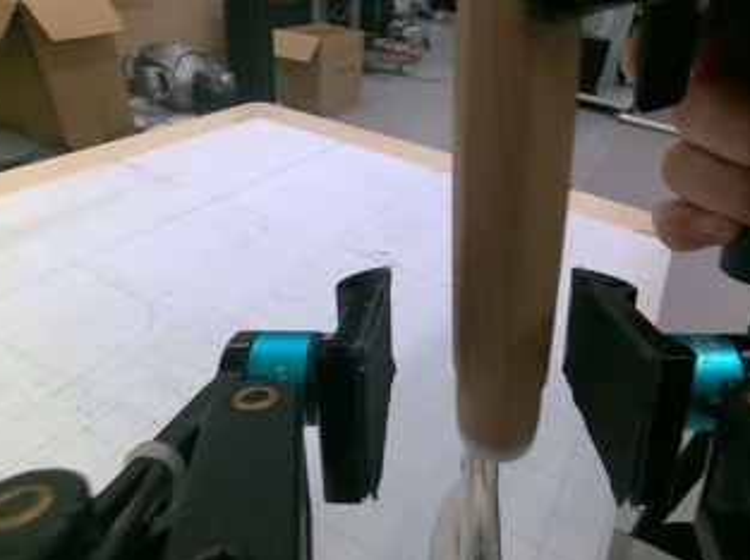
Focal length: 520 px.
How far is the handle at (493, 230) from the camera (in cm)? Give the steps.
True size ≈ 1.8 cm
Opposite edges: (454, 230), (564, 230)
Size in pixels = 564 - 454 = 110 px
Distance from the camera = focal length × true size / size in pixels = 520 × 1.8 / 110 = 8.5 cm
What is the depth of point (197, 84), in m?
2.267
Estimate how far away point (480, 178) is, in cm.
7.8
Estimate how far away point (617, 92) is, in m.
3.375
